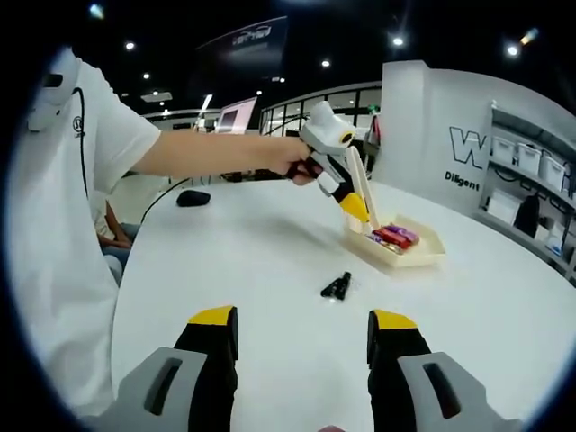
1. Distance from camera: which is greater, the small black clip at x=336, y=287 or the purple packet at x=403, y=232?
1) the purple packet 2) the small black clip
1
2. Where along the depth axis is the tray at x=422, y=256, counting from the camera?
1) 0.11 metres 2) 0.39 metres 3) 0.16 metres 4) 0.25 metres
4
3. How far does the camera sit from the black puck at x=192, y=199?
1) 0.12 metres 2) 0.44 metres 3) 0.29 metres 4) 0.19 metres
2
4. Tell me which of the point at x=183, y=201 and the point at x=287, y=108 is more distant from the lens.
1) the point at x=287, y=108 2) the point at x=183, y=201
1
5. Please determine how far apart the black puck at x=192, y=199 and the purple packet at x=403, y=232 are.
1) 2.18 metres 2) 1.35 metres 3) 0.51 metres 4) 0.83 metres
3
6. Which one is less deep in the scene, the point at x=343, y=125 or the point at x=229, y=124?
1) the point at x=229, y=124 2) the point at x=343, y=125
2
